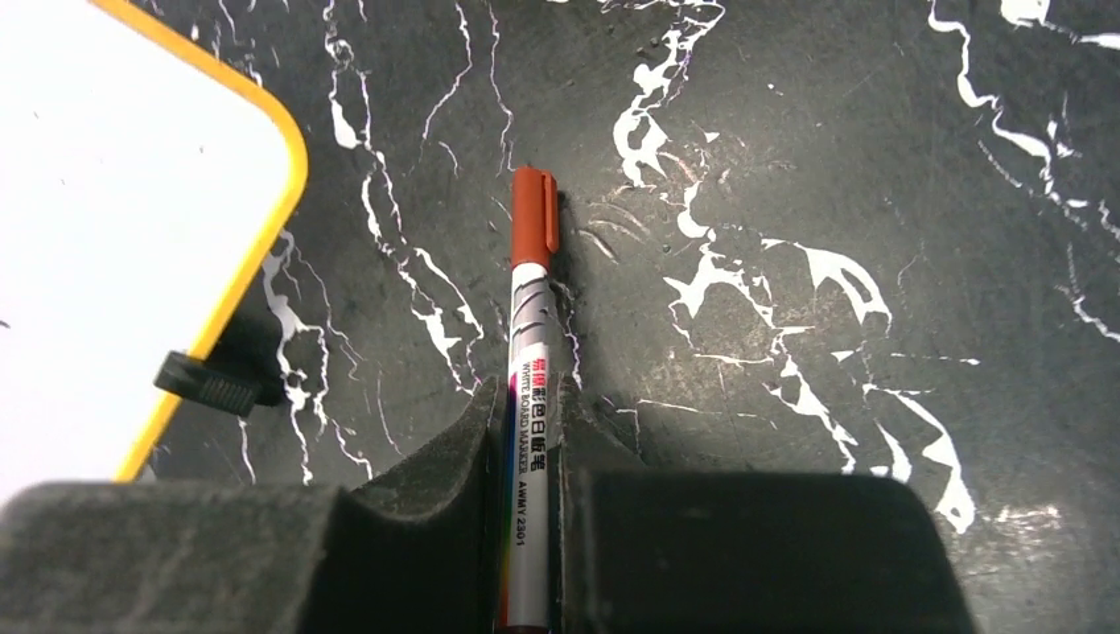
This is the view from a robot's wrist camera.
lens-to-reddish-brown cap located at (x=534, y=184) distance = 7 in.
the marker located at (x=523, y=591) z-depth = 4 in.
